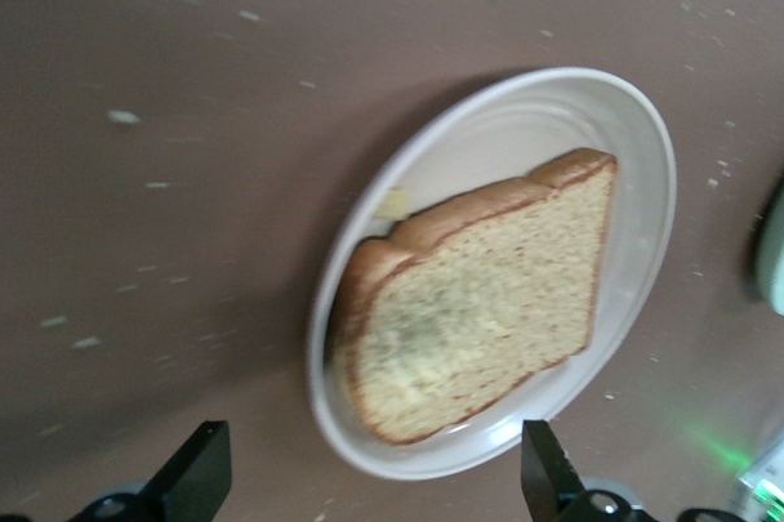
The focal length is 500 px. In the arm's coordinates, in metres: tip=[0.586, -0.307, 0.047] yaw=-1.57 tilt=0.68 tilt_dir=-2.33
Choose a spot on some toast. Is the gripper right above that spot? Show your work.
Toast: at (489, 294)
Going straight down, the gripper lands at: (336, 368)
Error right in the picture ~ 0.074 m
Error up in the picture ~ 0.004 m
Picture right, in the arm's axes = (cos(yaw), sin(yaw)) = (cos(-1.57), sin(-1.57)) = (0.001, -1.000)
Picture up, in the arm's axes = (-sin(yaw), cos(yaw)) = (1.000, 0.001)
Move = error right * picture right + error up * picture up = 0.074 * (0.001, -1.000) + 0.004 * (1.000, 0.001) = (0.004, -0.074) m
Goal = tip + move = (0.586, -0.307) + (0.004, -0.074) = (0.590, -0.381) m
Distance to move = sqrt(0.004**2 + (-0.074)**2) = 0.074 m
Lined up (within 0.02 m)? 0.074 >= 0.02, so no
